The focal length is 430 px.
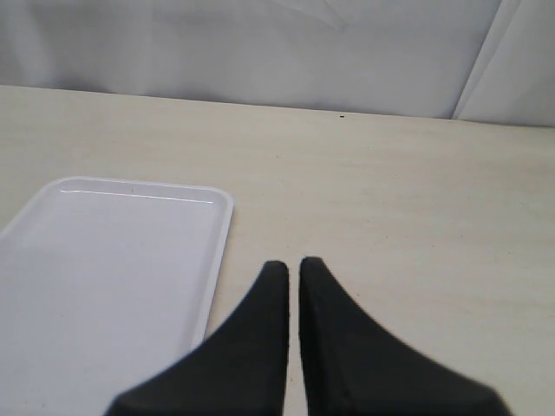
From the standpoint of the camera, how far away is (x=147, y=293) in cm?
35.8

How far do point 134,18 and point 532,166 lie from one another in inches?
23.12

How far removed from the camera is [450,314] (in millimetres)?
358

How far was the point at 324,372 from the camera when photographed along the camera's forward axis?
6.8 centimetres

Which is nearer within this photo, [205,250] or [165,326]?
[165,326]

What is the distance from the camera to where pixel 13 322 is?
32.8 centimetres

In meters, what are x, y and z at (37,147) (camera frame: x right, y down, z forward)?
(-0.295, -0.053, 0.534)

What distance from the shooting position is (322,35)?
0.61 metres

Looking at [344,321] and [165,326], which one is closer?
[344,321]

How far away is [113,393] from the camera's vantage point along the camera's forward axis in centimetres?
29.0

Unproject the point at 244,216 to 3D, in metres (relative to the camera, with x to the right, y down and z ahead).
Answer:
(-0.033, 0.027, 0.446)

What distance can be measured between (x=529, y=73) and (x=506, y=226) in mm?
274

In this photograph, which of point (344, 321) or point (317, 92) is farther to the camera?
point (317, 92)

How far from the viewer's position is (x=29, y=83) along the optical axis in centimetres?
70.3

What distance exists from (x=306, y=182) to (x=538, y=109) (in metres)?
0.39

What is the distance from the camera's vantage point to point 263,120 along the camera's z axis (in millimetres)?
638

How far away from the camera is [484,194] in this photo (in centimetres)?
50.7

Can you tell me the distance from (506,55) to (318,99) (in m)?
0.26

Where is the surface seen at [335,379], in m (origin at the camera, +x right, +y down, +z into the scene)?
(0.008, 0.026, 0.060)

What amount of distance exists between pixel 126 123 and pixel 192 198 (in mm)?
212

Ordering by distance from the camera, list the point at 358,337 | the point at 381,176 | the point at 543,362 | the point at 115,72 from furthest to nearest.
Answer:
the point at 115,72 > the point at 381,176 > the point at 543,362 > the point at 358,337

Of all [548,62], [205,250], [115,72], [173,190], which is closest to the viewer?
[205,250]

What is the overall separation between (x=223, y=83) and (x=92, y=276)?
1.284 feet
